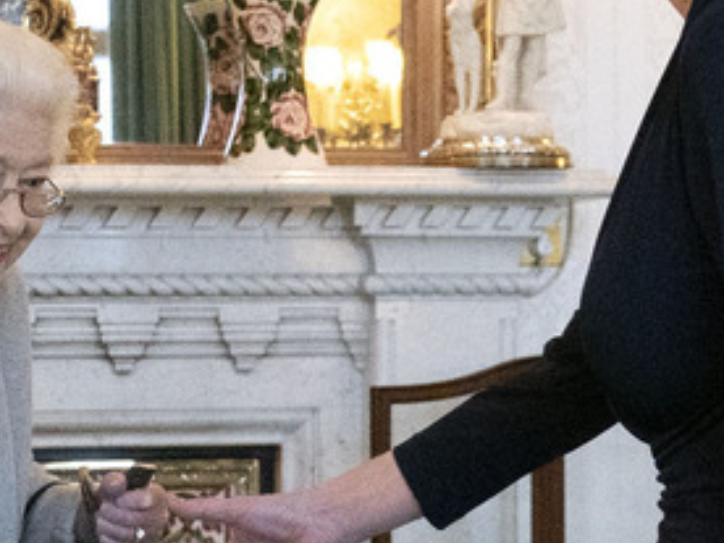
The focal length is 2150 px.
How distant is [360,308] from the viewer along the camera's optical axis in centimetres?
416

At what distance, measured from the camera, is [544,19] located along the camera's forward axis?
3.97 metres

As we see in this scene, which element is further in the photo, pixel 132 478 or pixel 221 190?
pixel 221 190

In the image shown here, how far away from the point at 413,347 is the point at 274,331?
0.88ft

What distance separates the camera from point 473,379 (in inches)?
155

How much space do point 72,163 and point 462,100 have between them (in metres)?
0.75

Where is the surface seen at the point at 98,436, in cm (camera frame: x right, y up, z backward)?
(-50, -32, -413)

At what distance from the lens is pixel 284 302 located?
13.5 ft

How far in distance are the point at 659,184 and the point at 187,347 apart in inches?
105

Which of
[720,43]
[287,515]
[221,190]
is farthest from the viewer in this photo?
[221,190]

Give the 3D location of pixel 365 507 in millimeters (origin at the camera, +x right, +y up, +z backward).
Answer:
(4, -224, -2046)

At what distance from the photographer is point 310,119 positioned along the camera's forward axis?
13.2 feet

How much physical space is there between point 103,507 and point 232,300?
1658 mm

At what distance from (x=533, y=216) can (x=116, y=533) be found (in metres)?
1.81

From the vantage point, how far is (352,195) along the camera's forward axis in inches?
156

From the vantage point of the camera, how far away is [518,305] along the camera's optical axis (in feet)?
13.7

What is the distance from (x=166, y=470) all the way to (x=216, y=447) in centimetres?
11

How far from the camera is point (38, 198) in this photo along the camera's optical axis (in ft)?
7.47

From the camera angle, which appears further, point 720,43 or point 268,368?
point 268,368

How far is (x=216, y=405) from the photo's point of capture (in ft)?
13.6

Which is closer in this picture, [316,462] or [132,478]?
[132,478]

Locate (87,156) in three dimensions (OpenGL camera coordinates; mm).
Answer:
(-504, 212, -3950)

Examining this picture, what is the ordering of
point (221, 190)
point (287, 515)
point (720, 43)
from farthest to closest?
point (221, 190) > point (287, 515) > point (720, 43)
